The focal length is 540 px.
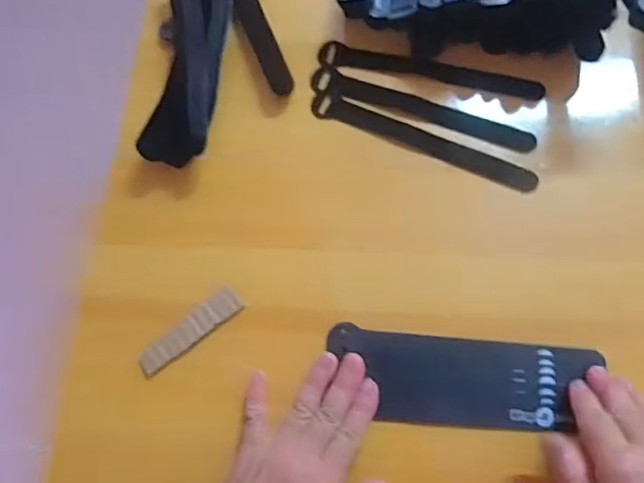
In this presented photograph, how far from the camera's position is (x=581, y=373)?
0.376 metres

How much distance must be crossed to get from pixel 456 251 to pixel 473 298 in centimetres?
5.0

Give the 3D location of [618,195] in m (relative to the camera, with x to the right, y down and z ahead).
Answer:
(0.260, -0.040, 0.465)

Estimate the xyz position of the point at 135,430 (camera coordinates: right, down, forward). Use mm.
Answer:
(-143, 145, 417)

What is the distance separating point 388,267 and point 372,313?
0.158 feet

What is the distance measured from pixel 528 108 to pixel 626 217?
5.67 inches

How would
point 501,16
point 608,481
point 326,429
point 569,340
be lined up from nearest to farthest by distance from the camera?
point 608,481 → point 326,429 → point 501,16 → point 569,340

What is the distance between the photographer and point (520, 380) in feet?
1.244

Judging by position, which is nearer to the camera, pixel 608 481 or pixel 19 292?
pixel 608 481

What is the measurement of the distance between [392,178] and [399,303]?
0.124 meters

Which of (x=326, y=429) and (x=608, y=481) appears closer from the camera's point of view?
(x=608, y=481)

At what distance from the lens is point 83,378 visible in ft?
1.333

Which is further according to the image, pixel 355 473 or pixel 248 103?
pixel 355 473

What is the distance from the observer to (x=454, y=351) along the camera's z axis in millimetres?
394

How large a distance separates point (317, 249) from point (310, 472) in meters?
0.212

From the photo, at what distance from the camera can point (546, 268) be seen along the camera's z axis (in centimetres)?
50.7

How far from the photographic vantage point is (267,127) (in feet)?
1.526

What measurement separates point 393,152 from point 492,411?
0.780ft

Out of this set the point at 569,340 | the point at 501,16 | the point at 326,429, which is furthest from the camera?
the point at 569,340

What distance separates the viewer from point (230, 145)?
18.11 inches

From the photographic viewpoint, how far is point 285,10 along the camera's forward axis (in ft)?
1.611

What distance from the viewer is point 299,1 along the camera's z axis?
19.64 inches

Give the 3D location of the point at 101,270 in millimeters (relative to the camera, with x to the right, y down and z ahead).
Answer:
(-174, 23, 430)
